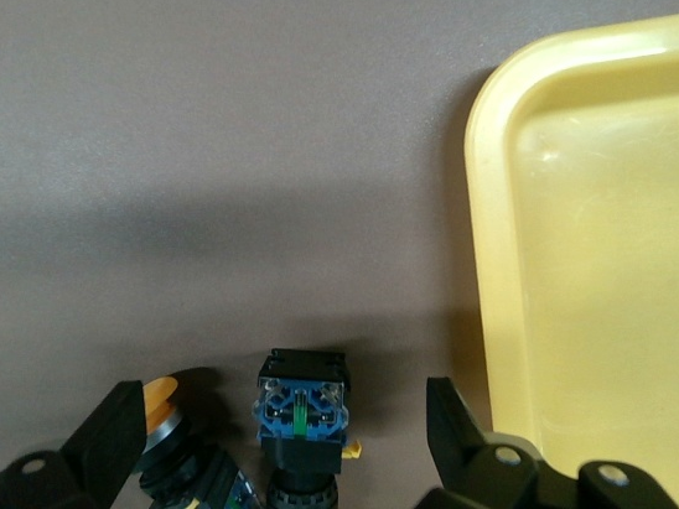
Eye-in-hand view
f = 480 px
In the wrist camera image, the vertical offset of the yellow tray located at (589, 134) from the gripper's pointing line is 8.8 centimeters up.
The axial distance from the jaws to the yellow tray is 3.1 centimeters.
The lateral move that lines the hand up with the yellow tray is 11.7 centimeters to the right.
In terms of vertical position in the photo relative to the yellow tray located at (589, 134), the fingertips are further down.
